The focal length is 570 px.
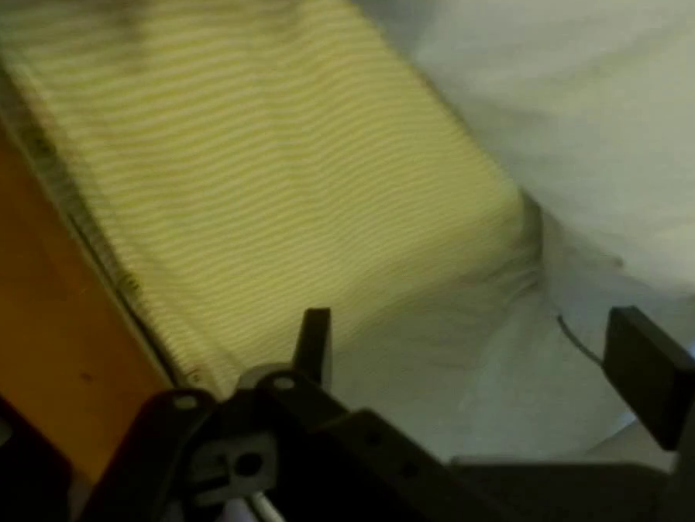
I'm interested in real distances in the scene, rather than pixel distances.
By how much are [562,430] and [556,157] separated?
3.180 feet

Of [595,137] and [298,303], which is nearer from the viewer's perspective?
[595,137]

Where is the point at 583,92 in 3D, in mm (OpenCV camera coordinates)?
(105, -75, 250)

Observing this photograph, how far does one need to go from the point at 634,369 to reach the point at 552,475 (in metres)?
0.067

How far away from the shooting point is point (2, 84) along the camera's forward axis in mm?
290

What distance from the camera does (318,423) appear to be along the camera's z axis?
0.100 m

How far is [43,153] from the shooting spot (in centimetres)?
32.2

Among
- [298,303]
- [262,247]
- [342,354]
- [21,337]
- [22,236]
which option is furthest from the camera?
[342,354]

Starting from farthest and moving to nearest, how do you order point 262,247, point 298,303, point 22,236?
point 298,303 → point 262,247 → point 22,236

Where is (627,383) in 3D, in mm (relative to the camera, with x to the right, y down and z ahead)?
(73, 32, 146)

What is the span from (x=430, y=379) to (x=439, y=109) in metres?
0.390

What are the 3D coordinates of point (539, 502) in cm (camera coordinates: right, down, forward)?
(2.9, 3.7, 8.6)

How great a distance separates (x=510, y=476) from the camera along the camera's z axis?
9.2 centimetres

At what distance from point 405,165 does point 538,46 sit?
0.221m

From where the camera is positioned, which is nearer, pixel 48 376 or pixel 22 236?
pixel 22 236

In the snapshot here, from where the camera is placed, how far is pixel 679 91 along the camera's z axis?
0.253 m

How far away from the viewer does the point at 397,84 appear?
39.2 centimetres

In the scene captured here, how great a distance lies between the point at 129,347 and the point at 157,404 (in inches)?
7.67

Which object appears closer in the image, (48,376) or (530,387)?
(48,376)

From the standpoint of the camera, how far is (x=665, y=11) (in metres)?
0.219

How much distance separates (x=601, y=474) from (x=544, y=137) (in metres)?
0.221

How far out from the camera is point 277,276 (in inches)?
17.74

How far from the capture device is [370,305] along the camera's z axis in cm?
54.1
